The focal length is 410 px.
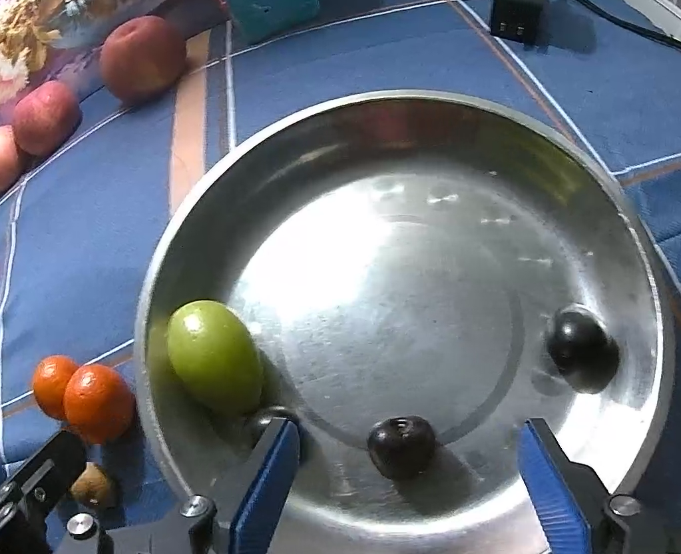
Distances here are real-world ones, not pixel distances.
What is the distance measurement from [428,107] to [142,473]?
23.8cm

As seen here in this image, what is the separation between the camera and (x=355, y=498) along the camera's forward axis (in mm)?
153

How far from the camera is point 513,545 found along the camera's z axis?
11.5 centimetres

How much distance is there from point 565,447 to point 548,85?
0.224 m

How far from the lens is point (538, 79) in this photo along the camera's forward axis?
23.0cm

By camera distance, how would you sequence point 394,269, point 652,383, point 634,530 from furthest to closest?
point 394,269, point 652,383, point 634,530

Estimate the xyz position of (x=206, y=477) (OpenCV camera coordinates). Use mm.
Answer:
(-59, 80, 148)

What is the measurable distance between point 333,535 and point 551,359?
120 millimetres

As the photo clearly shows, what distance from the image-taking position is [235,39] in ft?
1.052

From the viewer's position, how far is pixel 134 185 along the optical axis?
25.7cm

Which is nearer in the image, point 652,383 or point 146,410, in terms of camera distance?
point 652,383

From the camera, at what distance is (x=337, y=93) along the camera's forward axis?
251 mm

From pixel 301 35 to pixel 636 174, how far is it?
0.270 m

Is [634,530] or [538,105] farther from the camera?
[538,105]

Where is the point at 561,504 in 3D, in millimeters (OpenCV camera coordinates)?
(46, 48, 67)

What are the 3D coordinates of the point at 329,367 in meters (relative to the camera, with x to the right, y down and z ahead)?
(-0.005, 0.040, 0.180)

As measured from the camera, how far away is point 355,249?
202 millimetres

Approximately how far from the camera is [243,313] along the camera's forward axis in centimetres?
20.0

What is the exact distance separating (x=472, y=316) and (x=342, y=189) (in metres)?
0.097

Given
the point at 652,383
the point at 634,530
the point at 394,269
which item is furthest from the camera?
the point at 394,269

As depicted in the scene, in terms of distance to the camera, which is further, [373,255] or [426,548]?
[373,255]

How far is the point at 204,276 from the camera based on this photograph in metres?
0.199
